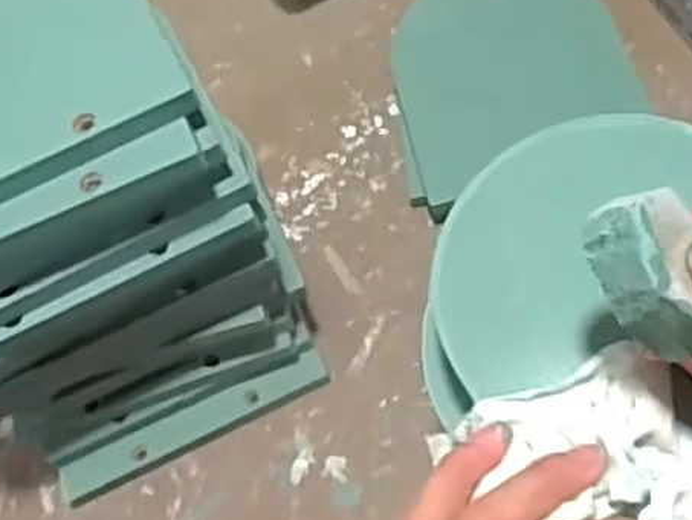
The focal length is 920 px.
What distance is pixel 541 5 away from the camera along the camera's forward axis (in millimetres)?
576

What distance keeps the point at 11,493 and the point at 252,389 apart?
0.465 feet

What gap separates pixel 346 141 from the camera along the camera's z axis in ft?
2.020

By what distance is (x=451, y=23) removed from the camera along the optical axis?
585mm

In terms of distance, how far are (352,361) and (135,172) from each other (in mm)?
197

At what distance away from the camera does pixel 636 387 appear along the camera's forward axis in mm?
306

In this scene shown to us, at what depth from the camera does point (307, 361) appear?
0.540 meters

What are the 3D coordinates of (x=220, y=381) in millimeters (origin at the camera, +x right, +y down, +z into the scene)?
(-62, 66, 532)

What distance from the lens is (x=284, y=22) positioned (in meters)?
0.676

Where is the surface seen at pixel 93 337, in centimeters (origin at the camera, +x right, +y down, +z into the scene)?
(-10.9, 3.5, 46.0)

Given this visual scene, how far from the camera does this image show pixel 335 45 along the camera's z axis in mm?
657

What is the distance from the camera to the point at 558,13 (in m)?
0.571

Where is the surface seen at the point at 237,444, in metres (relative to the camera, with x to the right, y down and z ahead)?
(-0.054, 0.101, 0.536)

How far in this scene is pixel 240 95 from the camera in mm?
654
